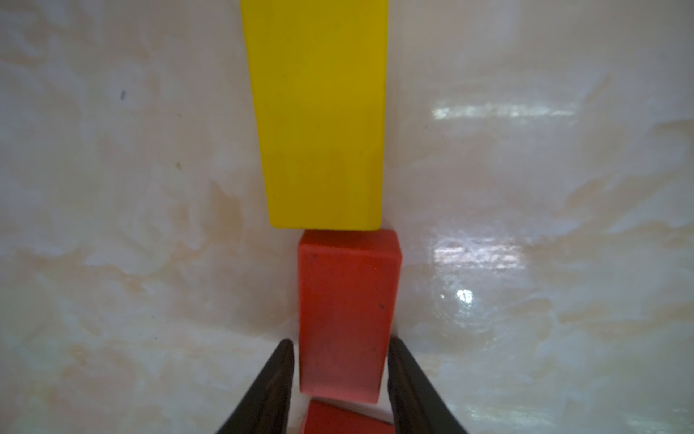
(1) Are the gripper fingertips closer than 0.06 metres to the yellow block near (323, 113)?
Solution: no
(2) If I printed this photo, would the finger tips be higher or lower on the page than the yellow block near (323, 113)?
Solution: The finger tips are lower in the photo.
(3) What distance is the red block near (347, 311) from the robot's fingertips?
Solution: 1.1 inches in a straight line.
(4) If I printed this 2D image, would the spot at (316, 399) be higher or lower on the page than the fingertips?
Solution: In the 2D image, the spot at (316, 399) appears lower than the fingertips.
